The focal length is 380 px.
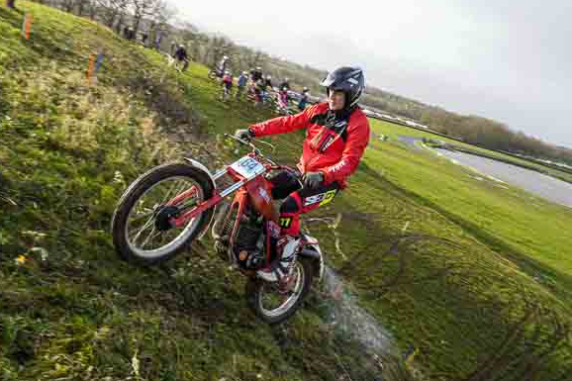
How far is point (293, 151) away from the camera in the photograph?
18.2 m

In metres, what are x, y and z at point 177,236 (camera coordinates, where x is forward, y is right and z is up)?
(5.27, -1.51, -0.63)

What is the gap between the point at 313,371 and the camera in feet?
18.5

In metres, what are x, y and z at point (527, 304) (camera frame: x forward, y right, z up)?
(13.64, 8.31, -3.89)

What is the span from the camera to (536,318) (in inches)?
508

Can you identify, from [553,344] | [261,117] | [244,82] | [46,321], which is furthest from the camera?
[244,82]

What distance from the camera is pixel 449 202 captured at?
30280 mm

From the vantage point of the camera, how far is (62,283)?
360cm

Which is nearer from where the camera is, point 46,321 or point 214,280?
point 46,321

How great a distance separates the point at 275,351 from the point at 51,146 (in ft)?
14.6

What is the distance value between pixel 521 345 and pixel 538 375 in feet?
3.44

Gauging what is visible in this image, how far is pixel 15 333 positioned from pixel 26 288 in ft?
1.86

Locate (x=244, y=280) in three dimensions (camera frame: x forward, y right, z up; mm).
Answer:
(5997, -649, -1399)

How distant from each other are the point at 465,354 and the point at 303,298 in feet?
19.1

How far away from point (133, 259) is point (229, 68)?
81.9 feet

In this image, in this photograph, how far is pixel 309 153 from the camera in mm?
5520

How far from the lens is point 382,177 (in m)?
27.7

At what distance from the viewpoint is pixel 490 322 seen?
11.4 m

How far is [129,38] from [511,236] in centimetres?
3942

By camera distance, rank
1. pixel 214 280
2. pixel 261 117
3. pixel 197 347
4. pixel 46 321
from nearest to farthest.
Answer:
pixel 46 321 < pixel 197 347 < pixel 214 280 < pixel 261 117

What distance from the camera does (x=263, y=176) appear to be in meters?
5.04

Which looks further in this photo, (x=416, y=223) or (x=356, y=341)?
(x=416, y=223)

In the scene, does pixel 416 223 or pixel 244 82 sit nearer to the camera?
pixel 416 223
